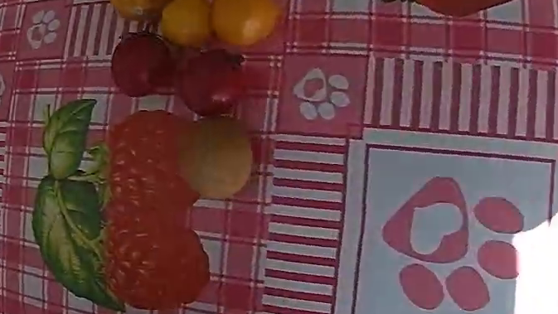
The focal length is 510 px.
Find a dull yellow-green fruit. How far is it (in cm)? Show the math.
Pixel: (217, 146)
Endpoints: (215, 117), (215, 199)
Apparent span = 199 - 117 = 82 px
True span ~ 2.6 cm
Distance = focal length * true span / apparent span = 510 * 2.6 / 82 = 16.2 cm
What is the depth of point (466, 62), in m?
0.161
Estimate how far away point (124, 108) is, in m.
0.192
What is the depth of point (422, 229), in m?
0.164
